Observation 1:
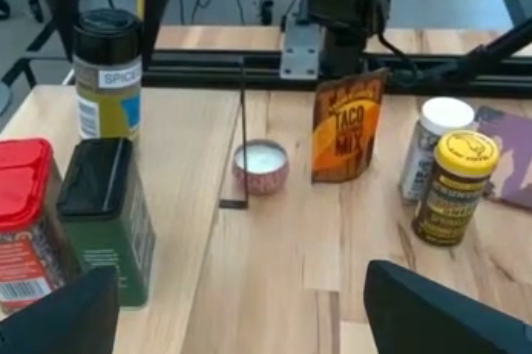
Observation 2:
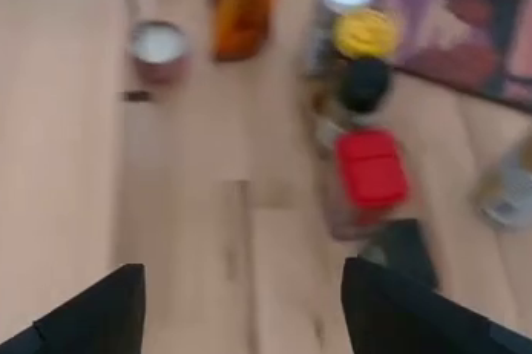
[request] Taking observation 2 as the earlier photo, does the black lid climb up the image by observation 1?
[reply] no
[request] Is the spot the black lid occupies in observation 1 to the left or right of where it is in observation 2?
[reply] left
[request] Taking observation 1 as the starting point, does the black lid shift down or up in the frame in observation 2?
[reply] up
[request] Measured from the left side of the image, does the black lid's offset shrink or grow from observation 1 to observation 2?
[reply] grow
